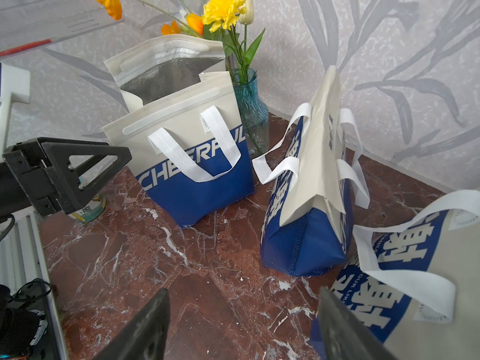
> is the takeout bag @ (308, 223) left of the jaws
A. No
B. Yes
A
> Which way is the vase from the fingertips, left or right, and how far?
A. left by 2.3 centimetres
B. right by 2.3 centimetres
B
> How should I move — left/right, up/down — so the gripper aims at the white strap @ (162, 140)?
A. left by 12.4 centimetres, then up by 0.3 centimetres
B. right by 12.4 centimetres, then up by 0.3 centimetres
A
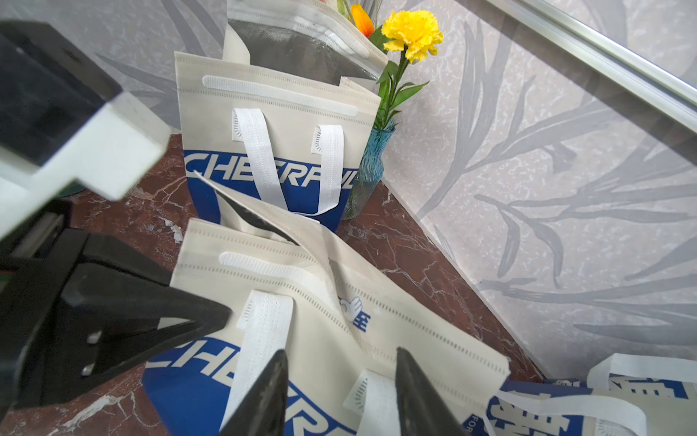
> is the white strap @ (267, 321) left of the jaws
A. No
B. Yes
B
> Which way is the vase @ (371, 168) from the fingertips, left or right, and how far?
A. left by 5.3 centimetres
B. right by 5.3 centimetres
B
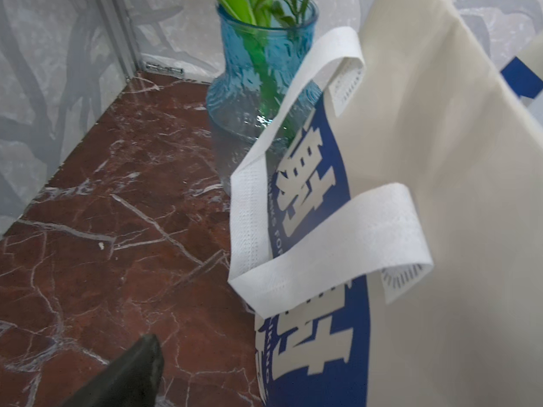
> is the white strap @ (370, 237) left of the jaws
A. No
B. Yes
A
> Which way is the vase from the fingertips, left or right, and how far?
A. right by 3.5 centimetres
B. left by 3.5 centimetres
B
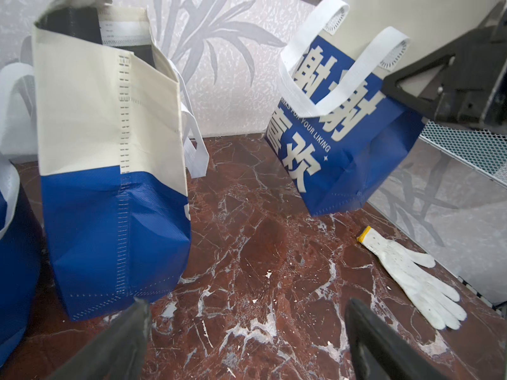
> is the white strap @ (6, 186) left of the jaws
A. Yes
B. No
A
